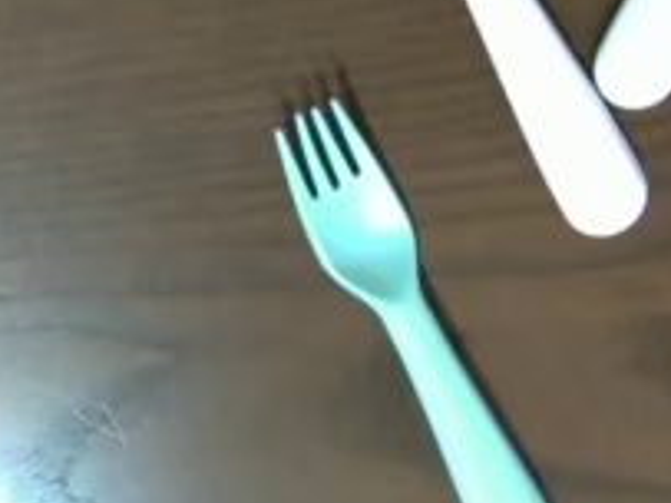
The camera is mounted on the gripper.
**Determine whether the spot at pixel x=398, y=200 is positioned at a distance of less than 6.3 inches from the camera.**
no

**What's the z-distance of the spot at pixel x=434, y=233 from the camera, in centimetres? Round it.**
30 centimetres

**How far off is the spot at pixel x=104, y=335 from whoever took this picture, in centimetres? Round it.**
29 centimetres

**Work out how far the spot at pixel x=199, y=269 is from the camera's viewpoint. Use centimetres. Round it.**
29 centimetres

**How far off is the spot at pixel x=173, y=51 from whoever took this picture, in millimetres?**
284 millimetres

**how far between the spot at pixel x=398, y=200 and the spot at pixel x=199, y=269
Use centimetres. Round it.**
6 centimetres

